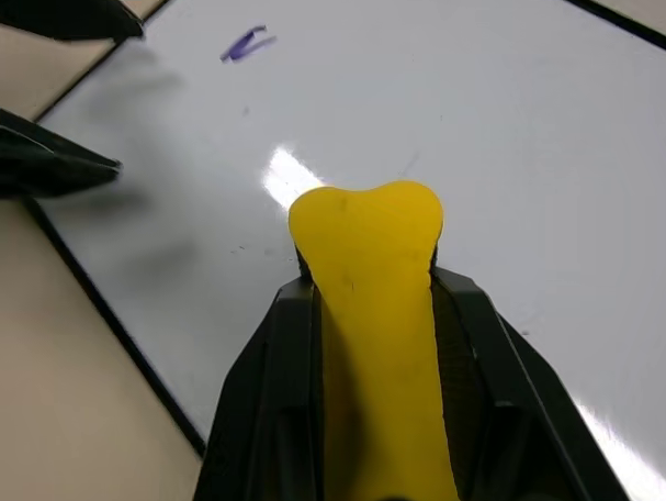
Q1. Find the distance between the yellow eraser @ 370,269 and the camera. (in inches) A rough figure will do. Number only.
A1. 4

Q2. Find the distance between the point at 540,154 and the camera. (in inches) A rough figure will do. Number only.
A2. 6

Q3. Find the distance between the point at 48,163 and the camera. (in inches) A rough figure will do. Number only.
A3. 5

